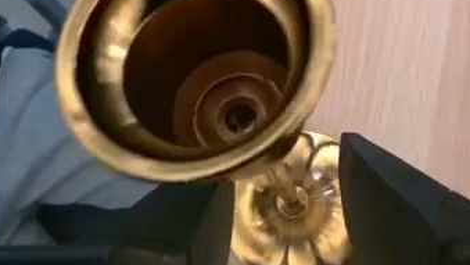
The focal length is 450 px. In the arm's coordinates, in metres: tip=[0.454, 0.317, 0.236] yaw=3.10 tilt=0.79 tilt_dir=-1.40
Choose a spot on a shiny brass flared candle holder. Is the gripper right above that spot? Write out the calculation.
Shiny brass flared candle holder: pixel (204, 67)
Where the gripper would land: (315, 199)
Error right in the image ≈ -0.019 m
Error up in the image ≈ 0.018 m
Image right, in the arm's axes = (cos(yaw), sin(yaw)) = (cos(3.10), sin(3.10)) = (-0.999, 0.042)
Image up, in the arm's axes = (-sin(yaw), cos(yaw)) = (-0.042, -0.999)
Move = error right × image right + error up × image up = -0.019 × (-0.999, 0.042) + 0.018 × (-0.042, -0.999) = (0.018, -0.019) m
Target = tip + move = (0.454, 0.317) + (0.018, -0.019) = (0.472, 0.298) m
Length of the move = √(0.018² + (-0.019)²) = 0.026 m
Lined up (within 0.02 m)? 0.026 ≥ 0.02, so no
